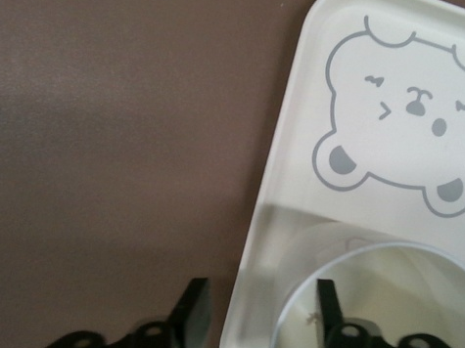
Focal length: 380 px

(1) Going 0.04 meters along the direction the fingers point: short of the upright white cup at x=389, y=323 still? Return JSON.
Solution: {"value": false}
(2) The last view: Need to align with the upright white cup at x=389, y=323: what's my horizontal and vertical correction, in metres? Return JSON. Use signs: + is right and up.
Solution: {"right_m": 0.06, "up_m": -0.02}
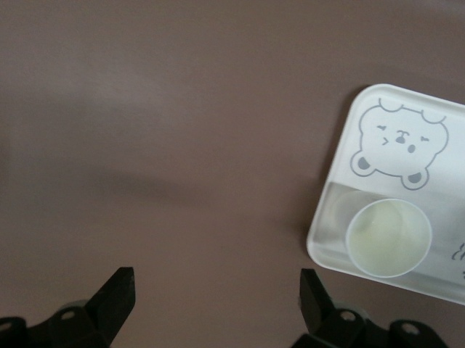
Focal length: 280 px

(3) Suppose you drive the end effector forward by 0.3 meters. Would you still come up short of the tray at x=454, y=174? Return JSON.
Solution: {"value": false}
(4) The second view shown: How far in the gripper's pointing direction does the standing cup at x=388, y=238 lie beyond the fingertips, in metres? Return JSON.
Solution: {"value_m": 0.17}
